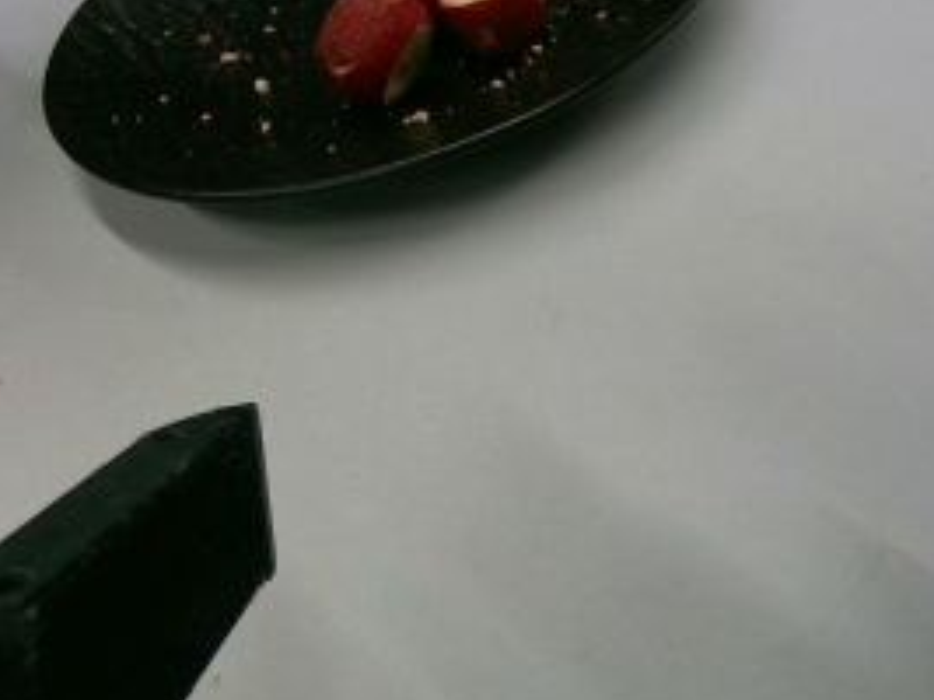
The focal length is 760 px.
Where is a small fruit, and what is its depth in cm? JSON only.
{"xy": [372, 50], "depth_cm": 18.3}
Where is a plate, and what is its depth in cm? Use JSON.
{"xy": [197, 113], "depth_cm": 21.4}
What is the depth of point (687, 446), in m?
0.140
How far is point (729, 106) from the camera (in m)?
0.194
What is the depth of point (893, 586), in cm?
11.9
